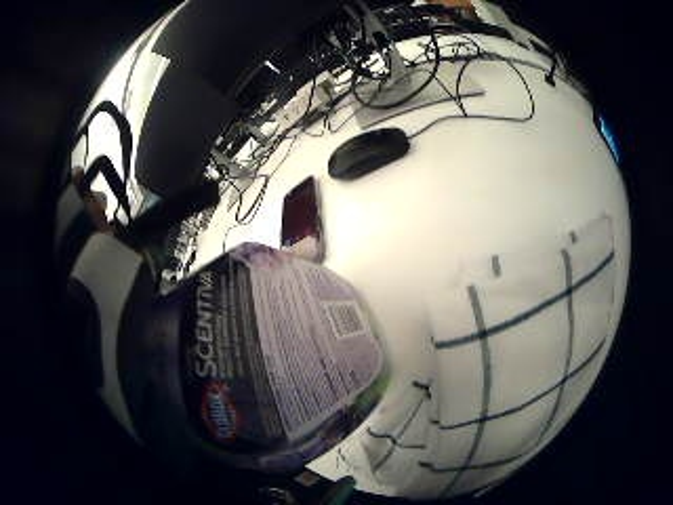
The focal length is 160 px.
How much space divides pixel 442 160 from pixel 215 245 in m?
0.74

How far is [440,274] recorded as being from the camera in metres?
0.11

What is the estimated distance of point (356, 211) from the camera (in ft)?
0.60

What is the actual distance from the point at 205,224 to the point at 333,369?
122.9cm

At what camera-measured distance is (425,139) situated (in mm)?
156

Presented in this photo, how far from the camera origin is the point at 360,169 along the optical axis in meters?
0.18

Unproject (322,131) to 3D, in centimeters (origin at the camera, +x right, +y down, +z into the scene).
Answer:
(-4.1, -24.8, 30.5)

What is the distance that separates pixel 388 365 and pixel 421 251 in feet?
0.33

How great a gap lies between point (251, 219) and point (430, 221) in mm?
380

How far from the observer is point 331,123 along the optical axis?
306mm

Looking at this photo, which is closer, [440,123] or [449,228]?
[449,228]

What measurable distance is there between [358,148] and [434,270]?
17.0 cm

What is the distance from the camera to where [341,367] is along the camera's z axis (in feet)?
0.21

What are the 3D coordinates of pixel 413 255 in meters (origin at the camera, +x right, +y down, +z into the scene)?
(0.062, 0.011, 0.129)

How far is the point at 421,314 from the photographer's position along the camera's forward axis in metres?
0.11

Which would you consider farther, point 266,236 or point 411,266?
point 266,236

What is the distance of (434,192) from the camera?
0.13m

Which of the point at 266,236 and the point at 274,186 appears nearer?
the point at 266,236

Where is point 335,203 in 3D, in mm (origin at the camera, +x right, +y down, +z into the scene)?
(-8, -54, 209)

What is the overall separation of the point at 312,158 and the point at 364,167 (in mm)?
159

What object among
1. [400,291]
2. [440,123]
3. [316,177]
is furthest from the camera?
[316,177]

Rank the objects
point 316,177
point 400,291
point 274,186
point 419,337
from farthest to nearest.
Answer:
point 274,186
point 316,177
point 400,291
point 419,337

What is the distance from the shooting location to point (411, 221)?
14.0 cm
